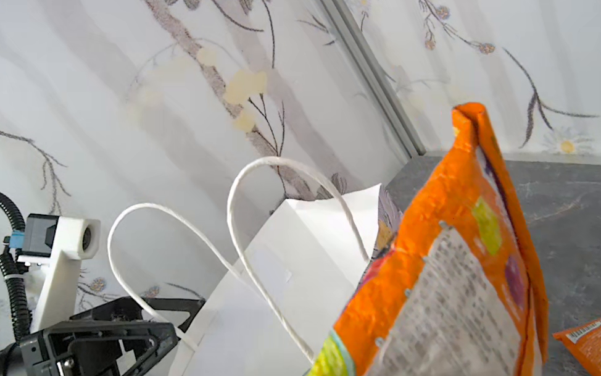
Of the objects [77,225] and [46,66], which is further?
[46,66]

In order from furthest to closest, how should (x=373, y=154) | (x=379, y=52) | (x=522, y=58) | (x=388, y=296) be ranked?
(x=373, y=154), (x=379, y=52), (x=522, y=58), (x=388, y=296)

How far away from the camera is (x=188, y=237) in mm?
723

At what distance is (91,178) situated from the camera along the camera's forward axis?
0.646 m

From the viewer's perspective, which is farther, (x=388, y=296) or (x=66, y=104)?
(x=66, y=104)

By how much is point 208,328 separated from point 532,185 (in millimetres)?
503

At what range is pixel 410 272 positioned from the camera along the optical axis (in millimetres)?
101

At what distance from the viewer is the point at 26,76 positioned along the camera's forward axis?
0.596 m

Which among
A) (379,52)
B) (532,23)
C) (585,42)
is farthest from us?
(379,52)

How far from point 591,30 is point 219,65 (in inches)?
21.05

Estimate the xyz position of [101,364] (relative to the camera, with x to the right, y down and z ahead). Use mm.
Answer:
(-140, 117, 295)

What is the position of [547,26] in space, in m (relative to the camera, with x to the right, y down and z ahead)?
(0.320, -0.196, 0.547)

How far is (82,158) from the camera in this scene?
63.8 cm

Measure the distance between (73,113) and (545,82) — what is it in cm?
68.9

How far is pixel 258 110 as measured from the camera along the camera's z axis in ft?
2.496

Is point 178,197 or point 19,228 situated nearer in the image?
point 19,228

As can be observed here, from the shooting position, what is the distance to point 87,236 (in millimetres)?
346

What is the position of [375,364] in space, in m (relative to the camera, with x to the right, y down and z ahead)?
(0.016, 0.036, 0.091)

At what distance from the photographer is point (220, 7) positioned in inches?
27.98

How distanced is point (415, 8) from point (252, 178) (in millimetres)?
383

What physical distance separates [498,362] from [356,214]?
0.204 metres

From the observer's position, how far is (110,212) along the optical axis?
0.662m

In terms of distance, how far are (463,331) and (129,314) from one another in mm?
360
